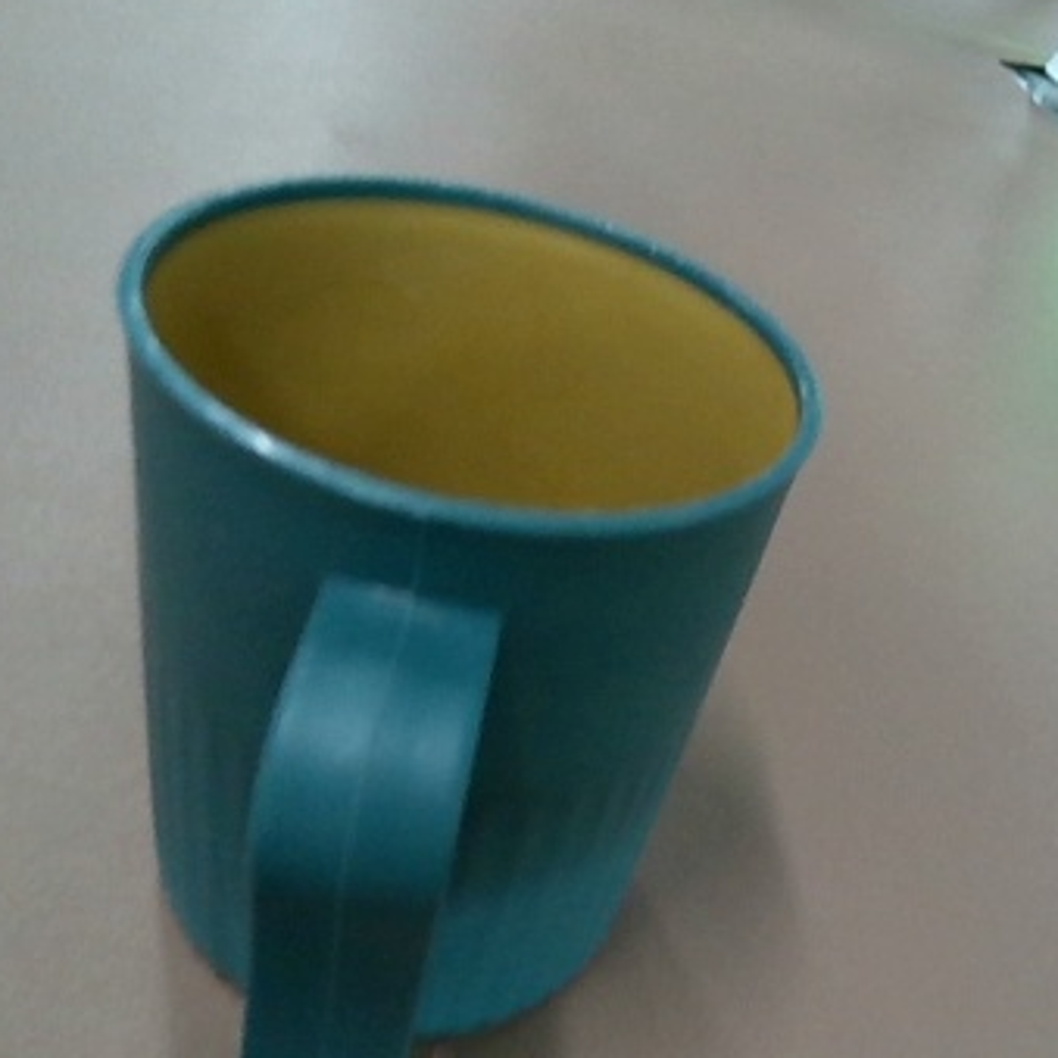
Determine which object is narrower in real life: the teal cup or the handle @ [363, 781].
the handle

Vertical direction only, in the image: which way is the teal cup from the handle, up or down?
up

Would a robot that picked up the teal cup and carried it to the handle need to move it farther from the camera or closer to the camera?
closer

